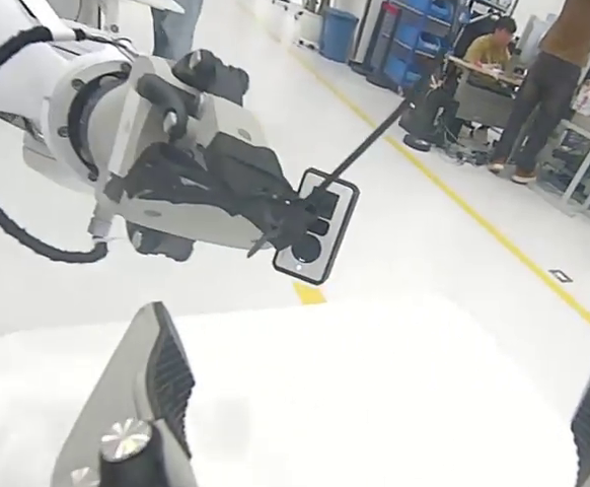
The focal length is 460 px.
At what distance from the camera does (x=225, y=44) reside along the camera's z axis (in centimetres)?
449.2

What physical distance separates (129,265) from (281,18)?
17.963 ft

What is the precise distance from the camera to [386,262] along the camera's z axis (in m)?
2.050

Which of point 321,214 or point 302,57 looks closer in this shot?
point 321,214

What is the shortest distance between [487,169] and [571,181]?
0.697 m

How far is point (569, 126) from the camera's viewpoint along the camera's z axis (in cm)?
328.2

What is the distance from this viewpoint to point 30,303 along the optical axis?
1.418 m

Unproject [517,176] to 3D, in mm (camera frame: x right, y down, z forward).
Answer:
(1903, -574, 3582)

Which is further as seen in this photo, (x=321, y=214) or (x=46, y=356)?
(x=46, y=356)

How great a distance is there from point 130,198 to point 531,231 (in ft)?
10.159

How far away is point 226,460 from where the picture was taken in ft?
1.322

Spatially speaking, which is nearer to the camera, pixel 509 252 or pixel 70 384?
pixel 70 384

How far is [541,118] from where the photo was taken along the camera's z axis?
3.281 metres

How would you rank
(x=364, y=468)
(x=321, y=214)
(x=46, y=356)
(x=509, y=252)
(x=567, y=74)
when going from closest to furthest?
1. (x=321, y=214)
2. (x=364, y=468)
3. (x=46, y=356)
4. (x=509, y=252)
5. (x=567, y=74)

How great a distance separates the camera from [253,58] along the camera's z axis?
4.395m

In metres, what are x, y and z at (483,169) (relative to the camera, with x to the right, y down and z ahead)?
(1.622, -0.625, 3.664)

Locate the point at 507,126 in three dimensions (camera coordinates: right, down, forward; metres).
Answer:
(1.755, -0.961, 3.492)

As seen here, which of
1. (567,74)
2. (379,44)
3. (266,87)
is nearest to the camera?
(567,74)

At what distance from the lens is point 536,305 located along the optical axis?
203.4 centimetres

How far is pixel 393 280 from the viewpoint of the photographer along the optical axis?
1943 mm

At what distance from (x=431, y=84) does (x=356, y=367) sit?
3789 mm

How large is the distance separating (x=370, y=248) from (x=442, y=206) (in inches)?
36.03

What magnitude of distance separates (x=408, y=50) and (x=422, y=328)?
4.899m
